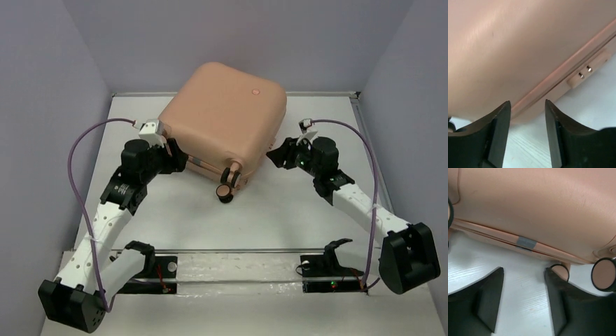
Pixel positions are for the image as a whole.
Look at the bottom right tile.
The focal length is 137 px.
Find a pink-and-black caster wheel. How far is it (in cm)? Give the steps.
Location: (606, 274)
Edge pixels: (603, 291), (611, 258)
Span in the image = √((611 - 603)² + (291 - 258)²) = 34 px
True span ≈ 5.1 cm
Depth = focal length · true span / span in the image = 137 · 5.1 / 34 = 20.5 cm
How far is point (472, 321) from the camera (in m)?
0.07
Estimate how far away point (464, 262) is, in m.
0.31
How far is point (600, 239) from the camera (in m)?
0.19
